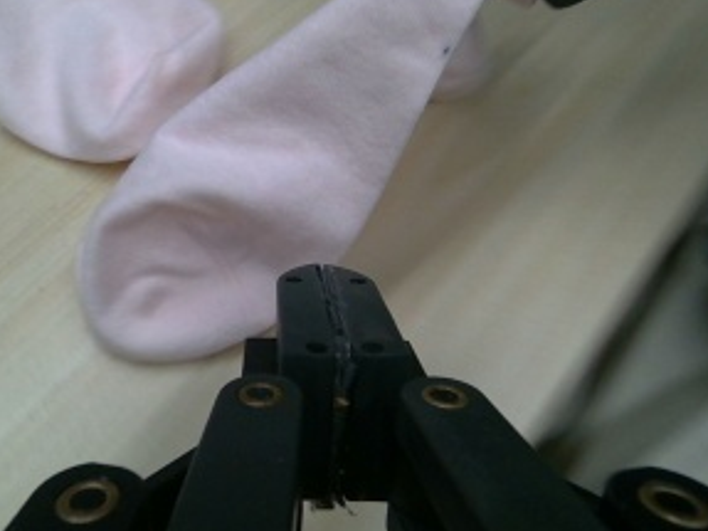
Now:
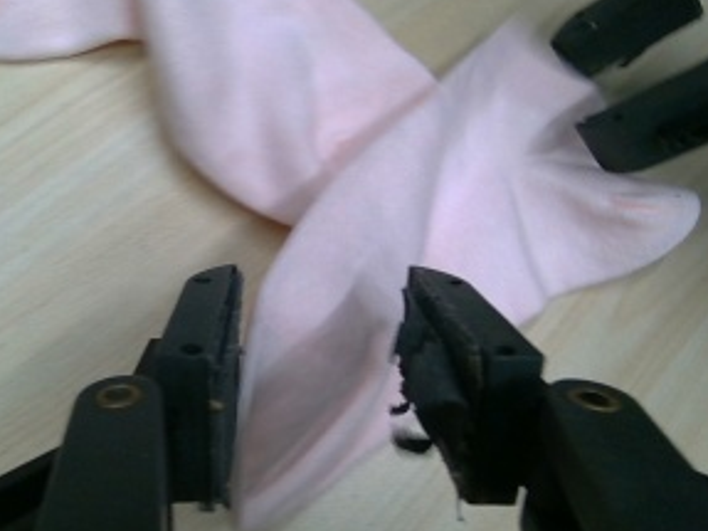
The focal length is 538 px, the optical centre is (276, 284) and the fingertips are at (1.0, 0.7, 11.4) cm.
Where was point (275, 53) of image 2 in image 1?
[68, 33]
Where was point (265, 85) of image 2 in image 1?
[61, 58]
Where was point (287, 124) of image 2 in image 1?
[74, 82]
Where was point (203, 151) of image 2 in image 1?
[8, 117]
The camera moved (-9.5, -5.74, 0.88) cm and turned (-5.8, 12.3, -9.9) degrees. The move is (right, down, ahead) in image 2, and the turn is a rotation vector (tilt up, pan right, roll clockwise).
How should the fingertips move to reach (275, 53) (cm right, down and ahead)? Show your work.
In image 1: (68, 33)
Lens distortion: small
With the camera's turn undone = (68, 33) rotated by (5.8, -12.3, 9.9) degrees = (-35, -120)
Shift in x = -35 - 275 = -310 px
Pixels from centre = -35 - 276 = -311 px
Depth = (focal length * move right - pixels from centre * move ahead) / shift = (538 * (-9.5) - (-311) * 0.88) / (-310) = (-5111 - (-273.68)) / (-310) = -4837.32 / (-310) = 15.6 cm
Right of the camera = (x - centre x) * depth / focal length = (275 - 276) * 15.6 / 538 = 0.0 cm
Down from the camera = (y - centre y) * depth / focal length = (53 - 284) * 15.6 / 538 = -6.7 cm
From the fingertips = (right, down, depth) - fingertips = (0.0, -6.7, 15.6) - (1.0, 0.7, 11.4) = (-1.0, -7.4, 4.2) cm
Between the fingers? no
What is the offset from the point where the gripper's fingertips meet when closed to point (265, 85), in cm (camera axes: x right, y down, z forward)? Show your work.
In image 1: (61, 58)
Lens distortion: small
With the camera's turn undone = (61, 58) rotated by (5.8, -12.3, 9.9) degrees = (-48, -92)
Shift in x = -48 - 265 = -313 px
Pixels from centre = -48 - 276 = -324 px
Depth = (focal length * move right - pixels from centre * move ahead) / shift = (538 * (-9.5) - (-324) * 0.88) / (-313) = (-5111 - (-285.12)) / (-313) = -4825.88 / (-313) = 15.4 cm
Right of the camera = (x - centre x) * depth / focal length = (265 - 276) * 15.4 / 538 = -0.3 cm
Down from the camera = (y - centre y) * depth / focal length = (85 - 284) * 15.4 / 538 = -5.7 cm
From the fingertips = (right, down, depth) - fingertips = (-0.3, -5.7, 15.4) - (1.0, 0.7, 11.4) = (-1.3, -6.4, 4.0) cm
Between the fingers? no
